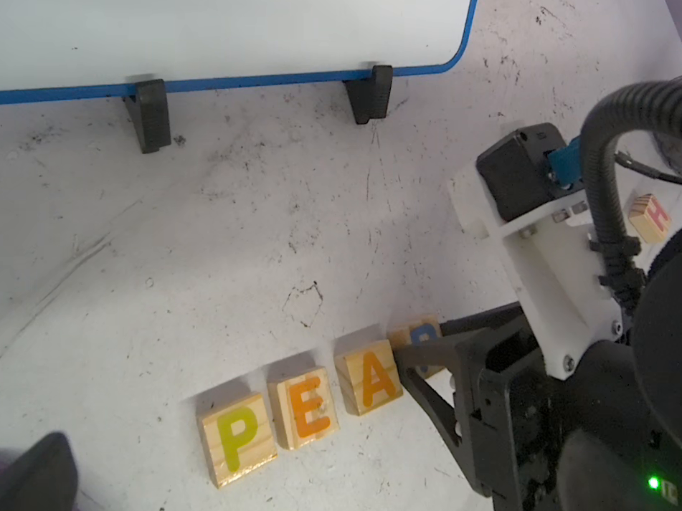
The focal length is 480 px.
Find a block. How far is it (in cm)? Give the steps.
Pixel: (237, 431)
Edge pixels: (207, 453), (271, 424)
Apparent size = √((271 - 207)² + (453 - 424)²) = 70 px
Actual size ≈ 3.1 cm
Depth = focal length × actual size / apparent size = 480 × 3.1 / 70 = 21.3 cm
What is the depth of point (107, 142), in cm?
24.6
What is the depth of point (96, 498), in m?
0.205
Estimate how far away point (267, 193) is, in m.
0.279
